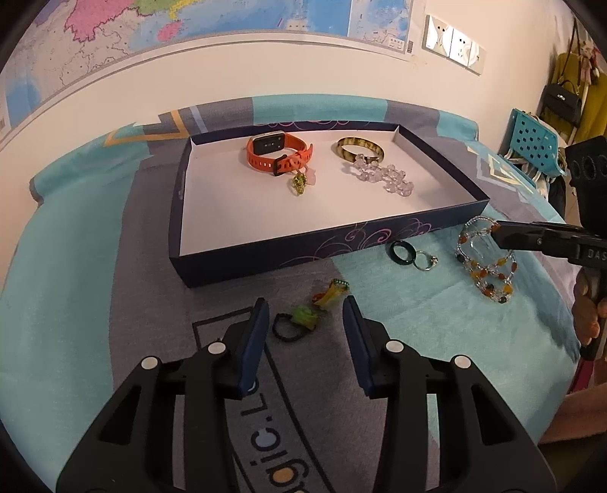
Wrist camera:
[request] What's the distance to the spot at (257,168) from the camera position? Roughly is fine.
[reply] Roughly 225 mm.
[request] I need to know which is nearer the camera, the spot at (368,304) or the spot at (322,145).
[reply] I'd say the spot at (368,304).
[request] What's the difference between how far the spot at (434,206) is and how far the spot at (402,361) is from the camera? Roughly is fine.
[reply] My estimate is 151 mm.
